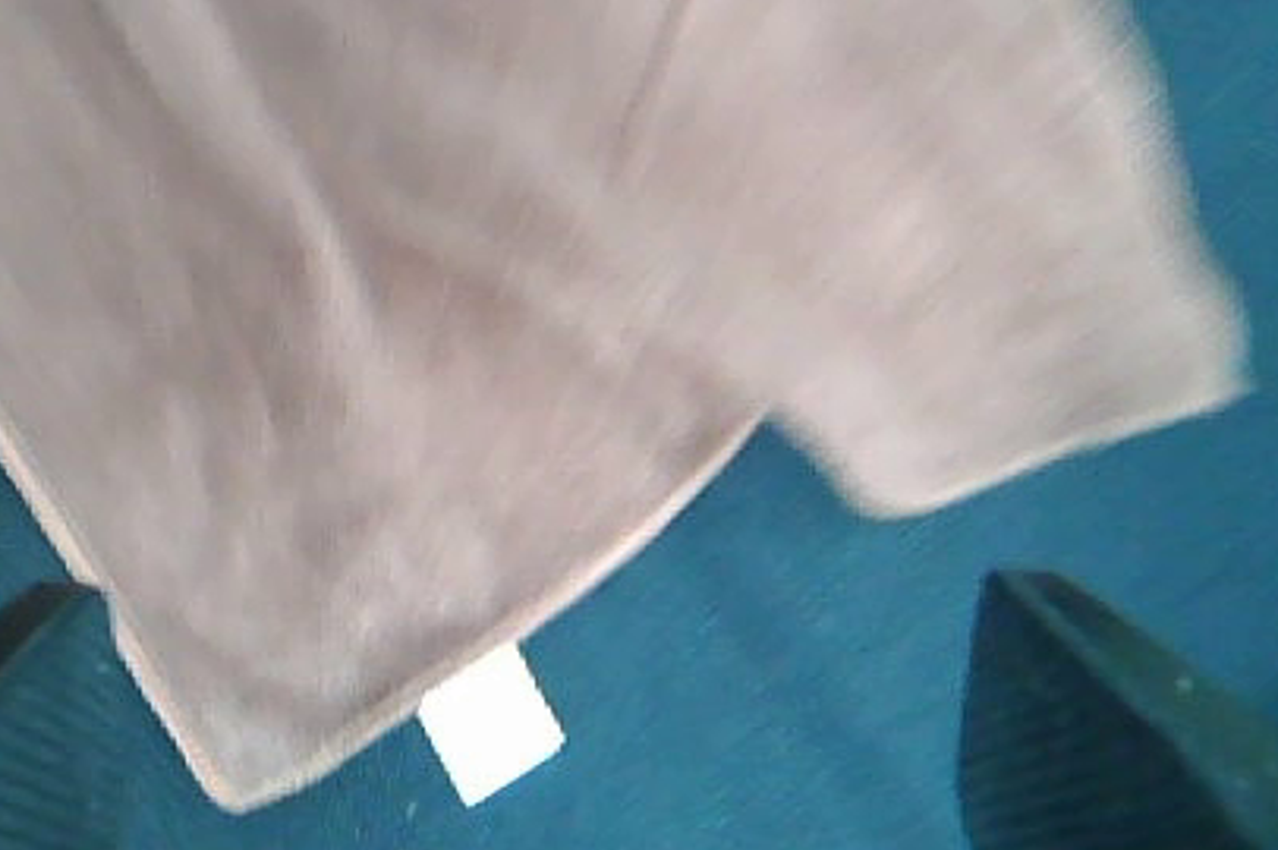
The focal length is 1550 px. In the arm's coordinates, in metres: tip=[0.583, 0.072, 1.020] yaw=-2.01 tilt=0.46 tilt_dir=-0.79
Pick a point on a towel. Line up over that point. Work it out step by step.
Towel: pixel (420, 127)
Where the gripper would land: (323, 475)
Gap right in the picture ≈ 0.023 m
Gap up in the picture ≈ 0.094 m
Picture right, in the arm's axes = (cos(yaw), sin(yaw)) = (cos(-2.01), sin(-2.01)) = (-0.425, -0.905)
Picture up, in the arm's axes = (-sin(yaw), cos(yaw)) = (0.905, -0.425)
Move = gap right · picture right + gap up · picture up = 0.023 · (-0.425, -0.905) + 0.094 · (0.905, -0.425) = (0.075, -0.061) m
New position = tip + move = (0.583, 0.072) + (0.075, -0.061) = (0.658, 0.011) m
Length of the move = √(0.075² + (-0.061)²) = 0.097 m
Lined up to begin with (within 0.02 m)? 0.097 ≥ 0.02, so no
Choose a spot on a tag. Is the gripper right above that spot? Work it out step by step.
Tag: pixel (492, 725)
Where the gripper would land: (323, 475)
Gap right in the picture ≈ 0.046 m
Gap up in the picture ≈ -0.065 m
Picture right, in the arm's axes = (cos(yaw), sin(yaw)) = (cos(-2.01), sin(-2.01)) = (-0.425, -0.905)
Picture up, in the arm's axes = (-sin(yaw), cos(yaw)) = (0.905, -0.425)
Move = gap right · picture right + gap up · picture up = 0.046 · (-0.425, -0.905) + (-0.065) · (0.905, -0.425) = (-0.078, -0.014) m
New position = tip + move = (0.583, 0.072) + (-0.078, -0.014) = (0.505, 0.058) m
Length of the move = √((-0.078)² + (-0.014)²) = 0.079 m
Lined up (within 0.02 m)? 0.079 ≥ 0.02, so no
